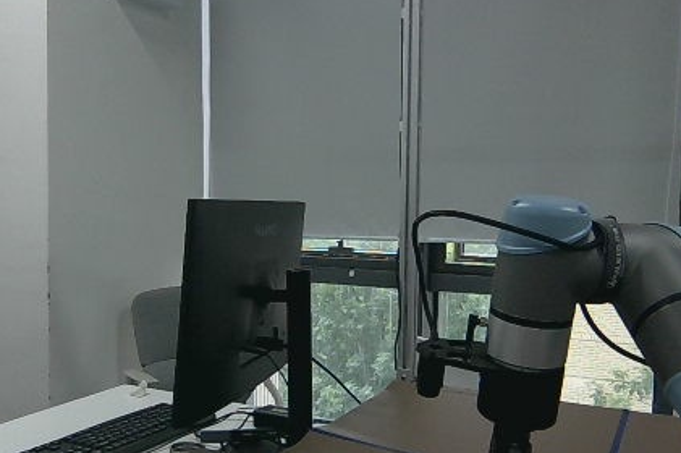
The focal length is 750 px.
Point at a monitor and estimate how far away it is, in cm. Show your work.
Position in the image: (245, 301)
Opposite edges: (242, 400), (248, 201)
Size in the image = √((248 − 242)² + (400 − 201)²) = 199 px
True size ≈ 32.0 cm
Distance = focal length × true size / size in the image = 750 × 32.0 / 199 = 120.6 cm
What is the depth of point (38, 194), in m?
2.285
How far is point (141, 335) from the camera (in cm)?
254.5
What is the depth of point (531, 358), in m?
0.661
